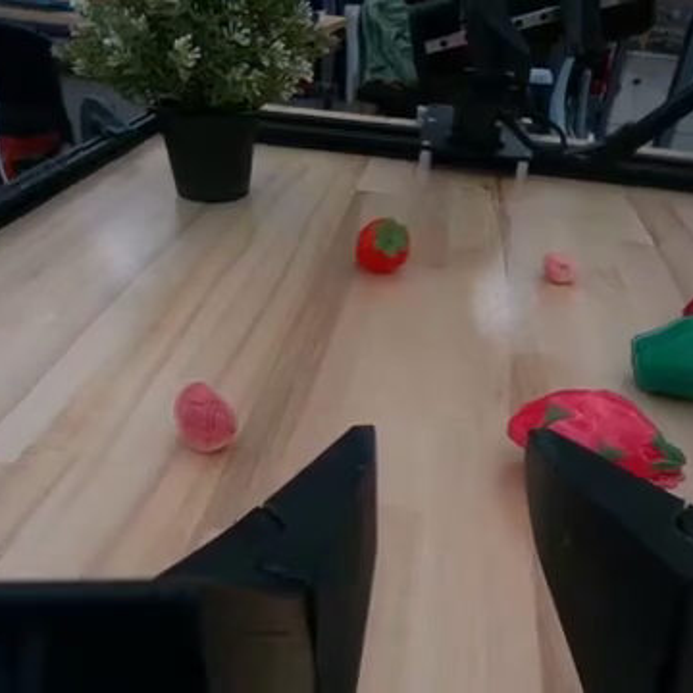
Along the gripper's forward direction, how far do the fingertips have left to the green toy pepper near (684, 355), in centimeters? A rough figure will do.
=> 23 centimeters along the approach axis.
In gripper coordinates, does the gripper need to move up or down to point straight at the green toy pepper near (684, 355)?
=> You'd move down.
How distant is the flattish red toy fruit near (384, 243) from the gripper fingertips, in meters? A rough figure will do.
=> It's 0.35 meters.
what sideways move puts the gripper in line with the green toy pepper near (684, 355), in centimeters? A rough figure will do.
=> Approximately 15 centimeters right.
